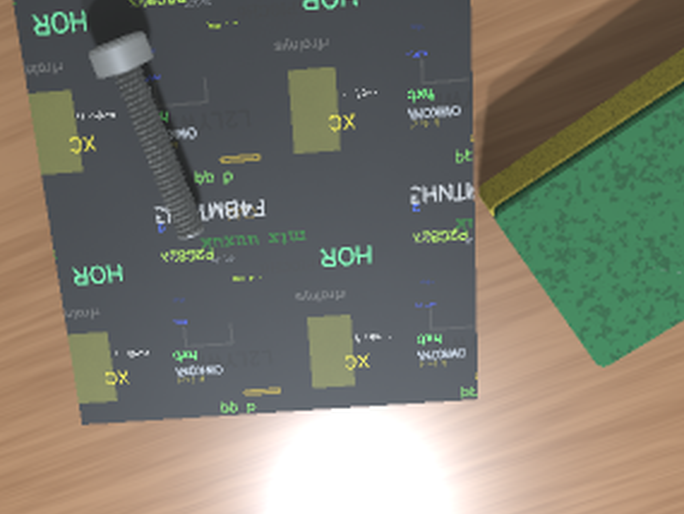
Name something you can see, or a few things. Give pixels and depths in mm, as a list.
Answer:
- book (255,78): 331 mm
- bolt (150,126): 321 mm

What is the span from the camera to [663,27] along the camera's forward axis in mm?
346

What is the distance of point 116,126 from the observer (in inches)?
13.13

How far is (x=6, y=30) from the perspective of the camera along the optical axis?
33.2cm

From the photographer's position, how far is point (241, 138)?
337 mm

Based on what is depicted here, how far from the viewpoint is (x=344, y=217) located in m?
0.349
